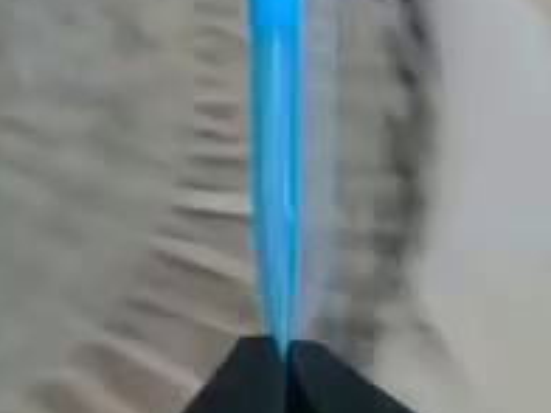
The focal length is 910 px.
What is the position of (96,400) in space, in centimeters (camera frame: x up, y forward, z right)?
(-5.0, 23.0, -4.6)

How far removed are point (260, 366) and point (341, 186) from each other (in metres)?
0.153

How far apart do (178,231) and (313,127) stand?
4.6cm

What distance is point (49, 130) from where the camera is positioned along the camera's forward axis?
9.50 inches

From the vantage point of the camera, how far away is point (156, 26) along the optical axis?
9.85 inches

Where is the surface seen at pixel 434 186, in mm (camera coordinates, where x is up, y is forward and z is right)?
(5, 252, 42)

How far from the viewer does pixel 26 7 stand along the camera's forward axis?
0.811ft

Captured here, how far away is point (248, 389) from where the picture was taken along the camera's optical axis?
0.088m

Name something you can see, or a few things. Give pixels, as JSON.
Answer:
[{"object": "thin blue utensil", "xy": [271, 49]}]

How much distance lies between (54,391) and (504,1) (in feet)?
0.543

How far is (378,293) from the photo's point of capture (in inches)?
9.46

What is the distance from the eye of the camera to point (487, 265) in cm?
25.1

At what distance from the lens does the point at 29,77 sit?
24.3cm

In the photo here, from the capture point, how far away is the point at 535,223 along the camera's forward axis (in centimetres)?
25.5
